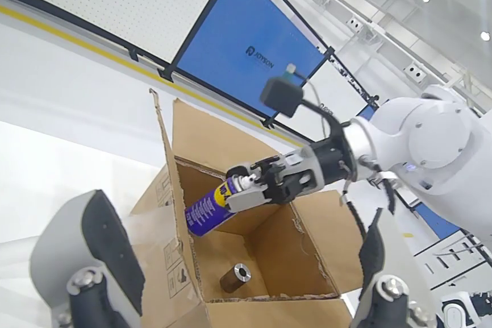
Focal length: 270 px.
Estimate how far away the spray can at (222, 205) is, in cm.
37.1
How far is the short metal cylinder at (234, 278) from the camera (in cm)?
53.2
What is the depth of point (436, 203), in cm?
33.7
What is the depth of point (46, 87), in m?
1.452
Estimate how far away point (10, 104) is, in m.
1.229
